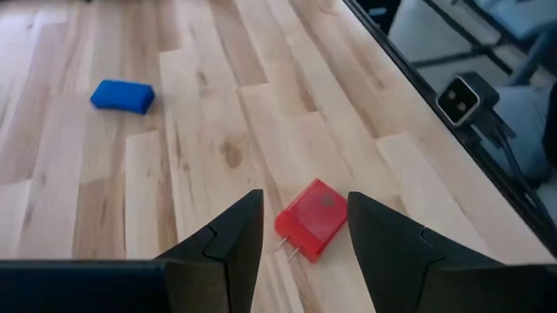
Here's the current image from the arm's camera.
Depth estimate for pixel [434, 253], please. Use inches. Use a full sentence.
The estimated depth of pixel [434, 253] from the camera is 2.4 inches.
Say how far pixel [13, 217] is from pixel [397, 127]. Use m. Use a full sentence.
A straight line from pixel [13, 217] to pixel [397, 127] would be 0.397 meters long.
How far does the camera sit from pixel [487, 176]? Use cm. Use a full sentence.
Measured from the camera, pixel [487, 176] is 29.5 centimeters away.
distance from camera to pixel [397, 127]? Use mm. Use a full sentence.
The distance between the lens and pixel [397, 127] is 330 millimeters.
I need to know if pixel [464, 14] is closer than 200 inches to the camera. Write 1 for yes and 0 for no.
1
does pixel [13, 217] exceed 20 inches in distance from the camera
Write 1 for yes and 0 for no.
0
